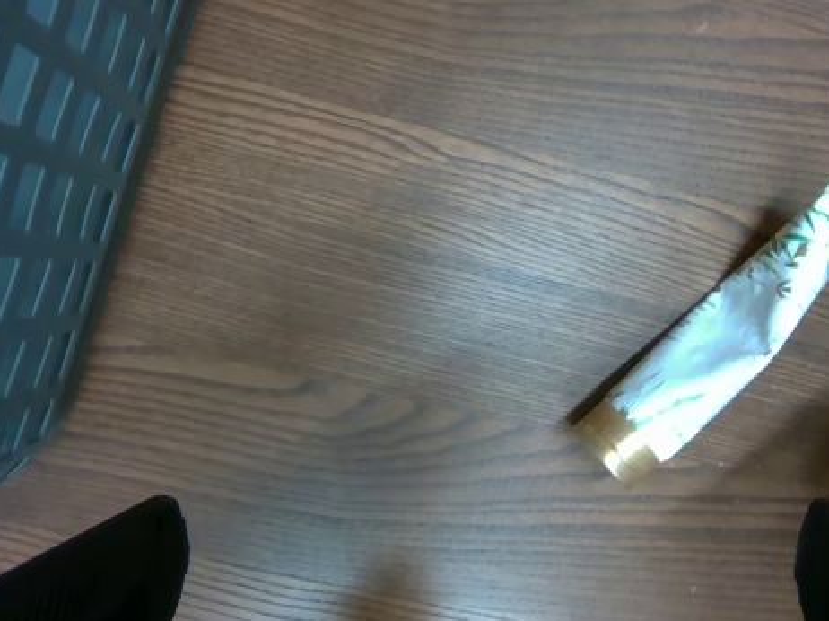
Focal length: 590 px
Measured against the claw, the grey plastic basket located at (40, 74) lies left.
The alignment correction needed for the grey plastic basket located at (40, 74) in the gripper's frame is 164 mm left and 62 mm up.
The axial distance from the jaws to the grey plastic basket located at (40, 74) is 162 mm.
